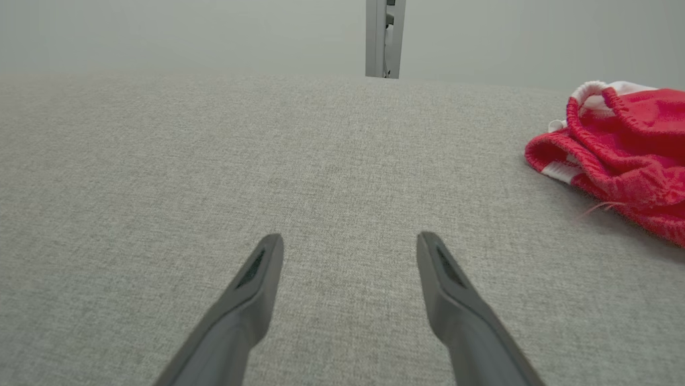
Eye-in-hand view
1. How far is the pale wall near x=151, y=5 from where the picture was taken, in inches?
20.5 in
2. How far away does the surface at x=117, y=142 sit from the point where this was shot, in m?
0.228 m
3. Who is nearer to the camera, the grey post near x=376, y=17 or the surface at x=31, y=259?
the surface at x=31, y=259
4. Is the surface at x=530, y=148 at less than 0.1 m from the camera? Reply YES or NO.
NO
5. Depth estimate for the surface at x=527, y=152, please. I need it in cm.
20.0 cm
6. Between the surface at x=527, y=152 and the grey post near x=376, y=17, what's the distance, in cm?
36.9 cm
